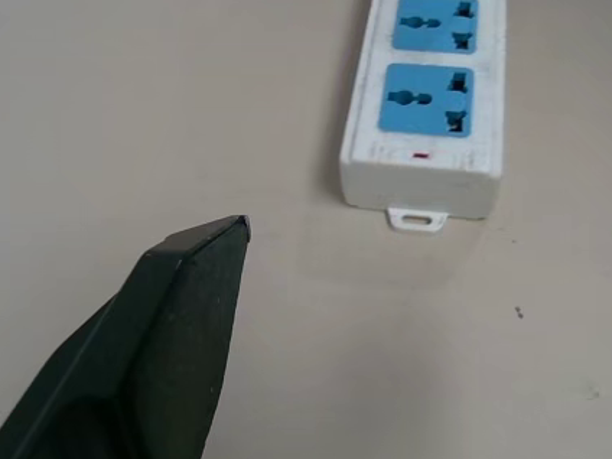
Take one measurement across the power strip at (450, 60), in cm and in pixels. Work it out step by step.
Physical size ≈ 5.5 cm
Endpoints: (360, 55), (505, 63)
Apparent size = √((505 - 360)² + (63 - 55)²) = 145 px
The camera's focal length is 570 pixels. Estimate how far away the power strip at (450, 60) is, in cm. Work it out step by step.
Depth = focal length · physical size / apparent size = 570 · 5.5 / 145 = 21.6 cm
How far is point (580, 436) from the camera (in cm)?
17.4
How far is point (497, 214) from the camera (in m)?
0.217
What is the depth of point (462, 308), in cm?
19.9
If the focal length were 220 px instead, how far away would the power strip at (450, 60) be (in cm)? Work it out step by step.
Depth = focal length · physical size / apparent size = 220 · 5.5 / 145 = 8.3 cm
